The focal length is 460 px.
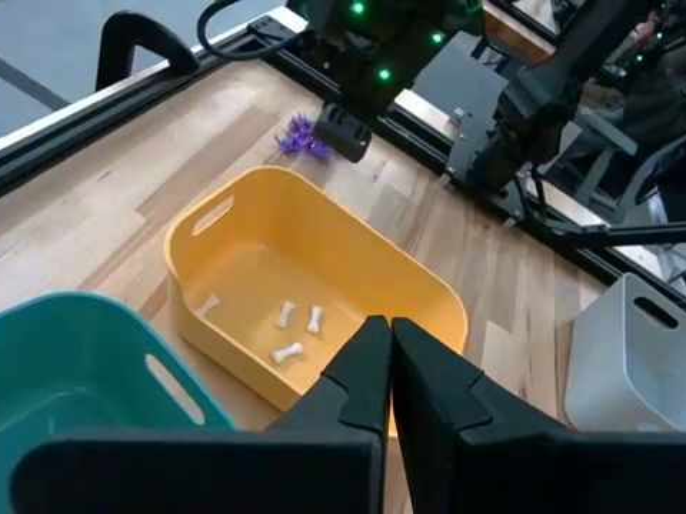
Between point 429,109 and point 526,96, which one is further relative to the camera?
point 429,109

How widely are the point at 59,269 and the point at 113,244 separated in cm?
4.2

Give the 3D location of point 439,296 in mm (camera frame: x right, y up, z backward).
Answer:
(77, -31, -366)

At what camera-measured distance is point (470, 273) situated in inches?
20.81

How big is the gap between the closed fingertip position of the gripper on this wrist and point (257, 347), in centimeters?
25.6

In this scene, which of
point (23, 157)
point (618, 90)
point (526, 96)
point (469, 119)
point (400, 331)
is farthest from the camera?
point (618, 90)

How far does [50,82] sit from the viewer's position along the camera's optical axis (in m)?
1.634

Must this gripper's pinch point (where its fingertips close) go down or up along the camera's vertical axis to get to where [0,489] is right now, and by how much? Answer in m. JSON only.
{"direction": "down", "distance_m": 0.100}

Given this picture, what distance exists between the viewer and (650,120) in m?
1.691

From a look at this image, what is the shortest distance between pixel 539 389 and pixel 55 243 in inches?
17.64

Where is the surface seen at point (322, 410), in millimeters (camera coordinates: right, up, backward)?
(-3, -21, -62)

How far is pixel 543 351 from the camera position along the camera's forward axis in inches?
19.66

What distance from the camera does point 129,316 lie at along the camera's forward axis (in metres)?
0.258

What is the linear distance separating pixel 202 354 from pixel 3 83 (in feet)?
5.607

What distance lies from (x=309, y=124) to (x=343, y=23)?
7.59 inches

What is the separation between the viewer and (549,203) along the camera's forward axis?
27.55 inches

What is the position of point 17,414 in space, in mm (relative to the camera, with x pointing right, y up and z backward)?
(-183, -89, -261)

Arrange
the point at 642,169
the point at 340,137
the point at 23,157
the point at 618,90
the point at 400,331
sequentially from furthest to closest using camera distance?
the point at 642,169
the point at 618,90
the point at 340,137
the point at 23,157
the point at 400,331

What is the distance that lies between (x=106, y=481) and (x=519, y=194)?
67.3cm

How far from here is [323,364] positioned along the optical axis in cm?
36.5

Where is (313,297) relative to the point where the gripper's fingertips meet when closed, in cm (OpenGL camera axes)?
(-3.7, -1.5, -29.2)

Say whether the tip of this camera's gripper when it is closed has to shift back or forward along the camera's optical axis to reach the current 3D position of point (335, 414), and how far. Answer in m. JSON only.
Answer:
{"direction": "back", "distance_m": 0.048}

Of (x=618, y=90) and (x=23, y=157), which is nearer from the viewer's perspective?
(x=23, y=157)

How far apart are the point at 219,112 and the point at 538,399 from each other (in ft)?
1.469

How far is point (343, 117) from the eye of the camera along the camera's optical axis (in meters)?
0.448

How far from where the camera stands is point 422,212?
1.843 feet

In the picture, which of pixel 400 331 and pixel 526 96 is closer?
pixel 400 331
